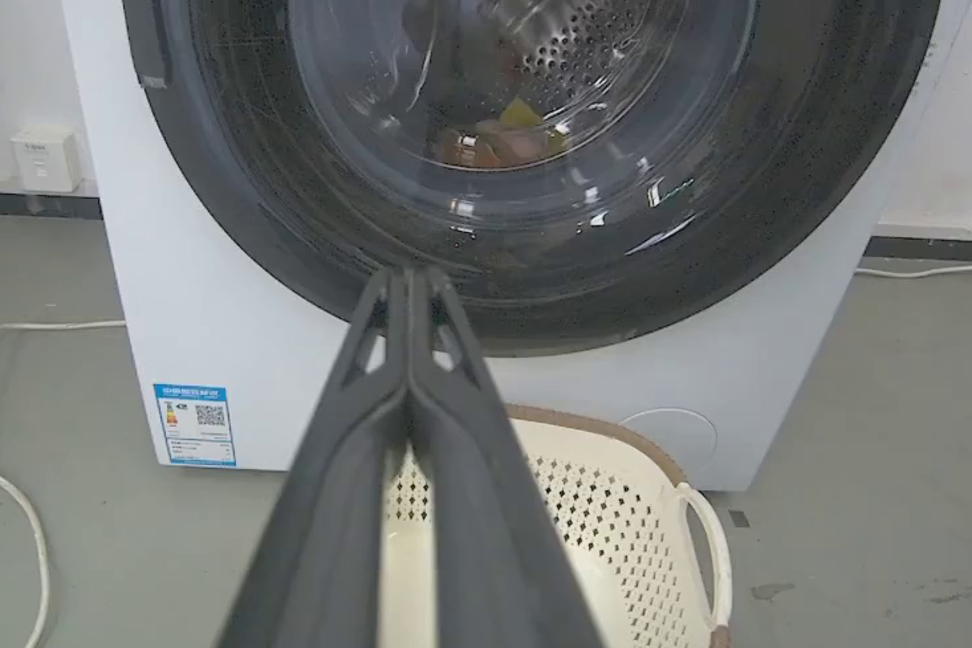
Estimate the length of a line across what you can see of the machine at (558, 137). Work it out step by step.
Actual size ≈ 60.1 cm
Edge pixels: (90, 137), (911, 137)
Size in pixels = 911 − 90 = 821 px
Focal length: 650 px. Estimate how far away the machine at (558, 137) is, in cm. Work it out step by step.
Distance = focal length × actual size / size in pixels = 650 × 60.1 / 821 = 47.6 cm
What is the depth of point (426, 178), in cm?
51.9
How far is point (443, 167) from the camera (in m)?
0.52
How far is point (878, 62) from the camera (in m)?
0.39
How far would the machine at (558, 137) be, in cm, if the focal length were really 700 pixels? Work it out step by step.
Distance = focal length × actual size / size in pixels = 700 × 60.1 / 821 = 51.2 cm
